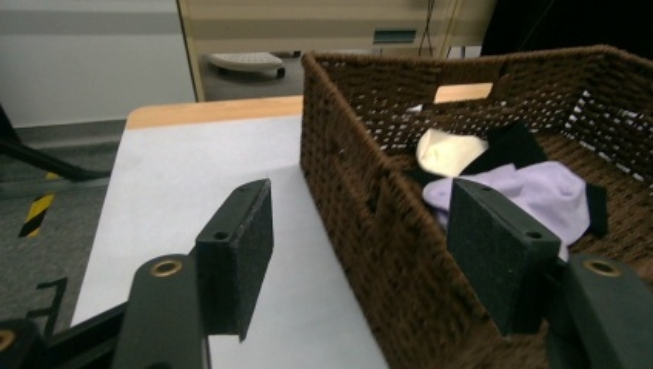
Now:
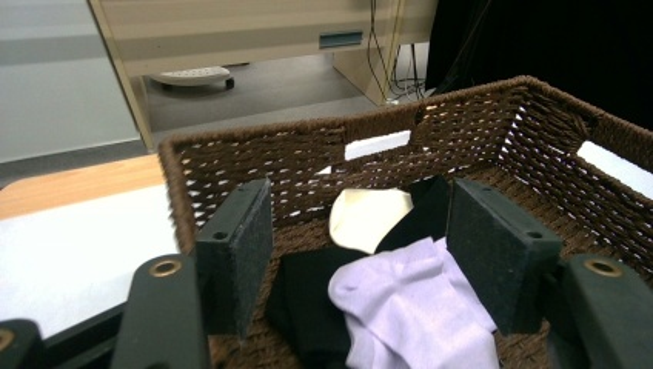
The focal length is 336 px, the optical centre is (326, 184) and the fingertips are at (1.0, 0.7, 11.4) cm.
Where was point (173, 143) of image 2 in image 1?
[315, 56]
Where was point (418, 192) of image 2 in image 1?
[495, 135]
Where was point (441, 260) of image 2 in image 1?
[521, 182]
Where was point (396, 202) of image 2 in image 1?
[473, 146]
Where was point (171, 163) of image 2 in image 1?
[319, 69]
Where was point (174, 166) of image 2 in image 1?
[322, 71]
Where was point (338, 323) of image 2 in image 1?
[431, 217]
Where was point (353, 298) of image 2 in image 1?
[444, 200]
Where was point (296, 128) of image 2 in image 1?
[404, 62]
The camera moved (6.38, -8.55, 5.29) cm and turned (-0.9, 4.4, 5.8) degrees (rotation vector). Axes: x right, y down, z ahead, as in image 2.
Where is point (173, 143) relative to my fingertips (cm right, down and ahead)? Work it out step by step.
Match in image 1: (315, 56)
Lens distortion: small
With the camera's turn undone = (315, 56) rotated by (0.9, -4.4, -5.8) degrees = (276, 52)
Shift in x = 276 − 173 = 103 px
Pixels from centre = 276 − 326 = -50 px
Depth = (focal length × move right − pixels from centre × move ahead) / shift = (336 × 6.38 − (-50) × 5.29) / 103 = (2143.68 − (-264.5)) / 103 = 2408.18 / 103 = 23.4 cm
Right of the camera = (x − centre x) × depth / focal length = (173 − 326) × 23.4 / 336 = -10.7 cm
Down from the camera = (y − centre y) × depth / focal length = (143 − 184) × 23.4 / 336 = -2.9 cm
Offset = (right, down, depth) − fingertips = (-10.7, -2.9, 23.4) − (1.0, 0.7, 11.4) = (-11.7, -3.6, 12.0) cm
Between the fingers? no
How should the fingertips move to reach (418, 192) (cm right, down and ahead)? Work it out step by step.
Match in image 1: (495, 135)
Lens distortion: small
With the camera's turn undone = (495, 135) rotated by (0.9, -4.4, -5.8) degrees = (458, 116)
Shift in y = 116 − 192 = -76 px
Pixels from centre = 116 − 184 = -68 px
Depth = (focal length × move down − pixels from centre × move ahead) / shift = (336 × (-8.55) − (-68) × 5.29) / (-76) = (-2872.8 − (-359.72)) / (-76) = -2513.08 / (-76) = 33.1 cm
Right of the camera = (x − centre x) × depth / focal length = (418 − 326) × 33.1 / 336 = 9.1 cm
Down from the camera = (y − centre y) × depth / focal length = (192 − 184) × 33.1 / 336 = 0.8 cm
Offset = (right, down, depth) − fingertips = (9.1, 0.8, 33.1) − (1.0, 0.7, 11.4) = (8.1, 0.1, 21.7) cm
Between the fingers? no
